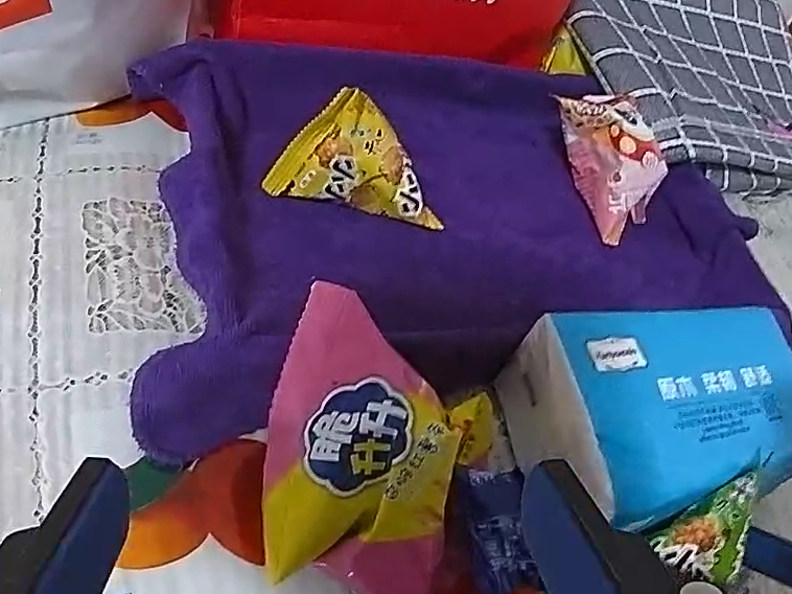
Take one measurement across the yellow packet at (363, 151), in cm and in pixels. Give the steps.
Real span ≈ 5.3 cm
Edges: (352, 207), (374, 102)
Span in pixels = sqrt((374 - 352)^2 + (207 - 102)^2) = 107 px
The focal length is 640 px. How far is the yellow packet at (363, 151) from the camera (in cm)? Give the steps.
Distance from the camera = focal length * real span / span in pixels = 640 * 5.3 / 107 = 31.7 cm
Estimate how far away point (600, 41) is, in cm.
40.4
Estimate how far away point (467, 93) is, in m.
0.396
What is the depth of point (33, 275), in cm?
26.9
